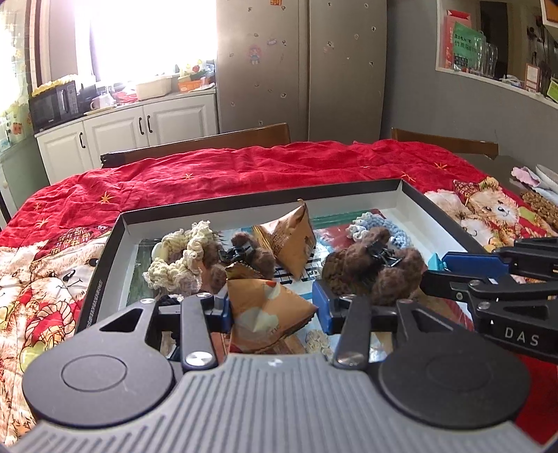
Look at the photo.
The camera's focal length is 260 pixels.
Of pixel 168,385 and the steel fridge at 300,70, the more remote from the camera is the steel fridge at 300,70.
The scene depth at the shallow black-rimmed box at 412,193 is twenty-seven centimetres.
Of the orange triangular snack packet at 269,310 and pixel 328,125, the one farther from the camera is pixel 328,125.
The image puts pixel 421,88 at a depth of one hundred six centimetres.
The depth of pixel 201,168 is thirty-nine centimetres.
Pixel 228,24 lies at roughly ninety-two centimetres from the camera.
distance from the shallow black-rimmed box at 412,193 to pixel 228,24 is roughly one hundred fifteen centimetres
Seen from the camera, of pixel 254,342 and pixel 304,92 the further one is pixel 304,92.
